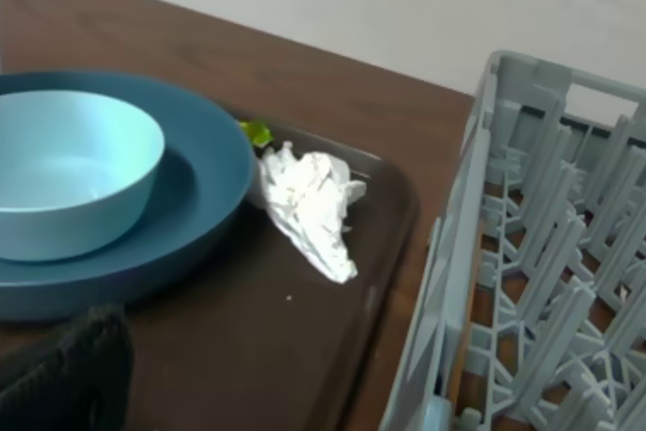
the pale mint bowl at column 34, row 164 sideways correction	left: 224 mm
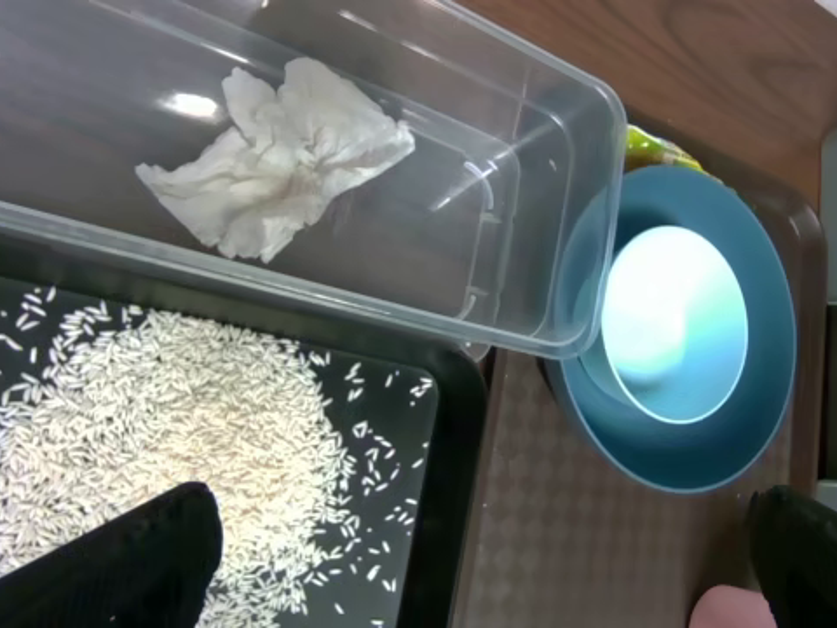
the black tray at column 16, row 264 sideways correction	left: 196 mm
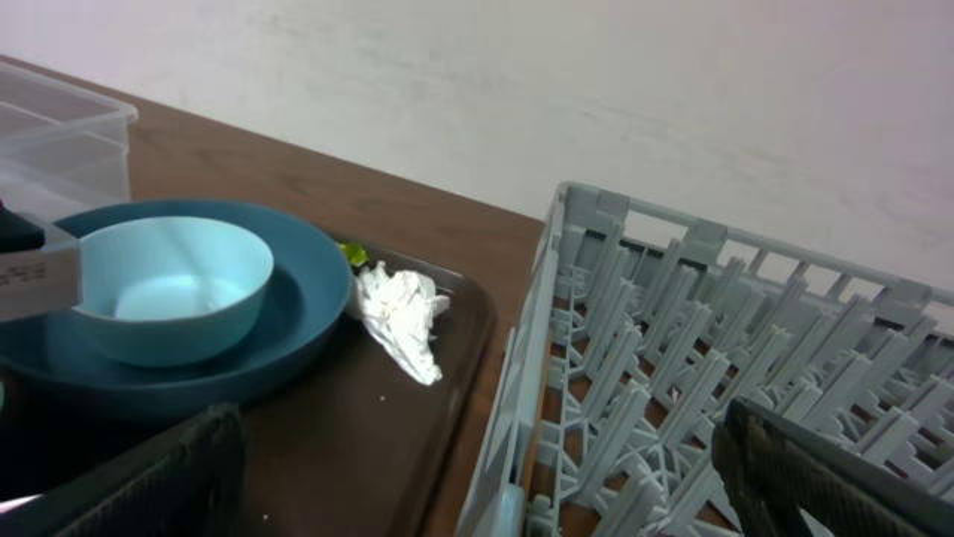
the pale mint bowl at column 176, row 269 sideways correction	left: 216 mm
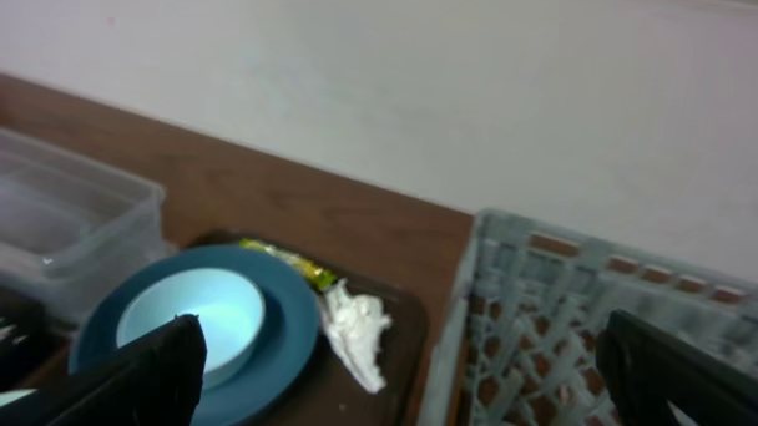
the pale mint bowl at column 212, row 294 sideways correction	left: 191 mm
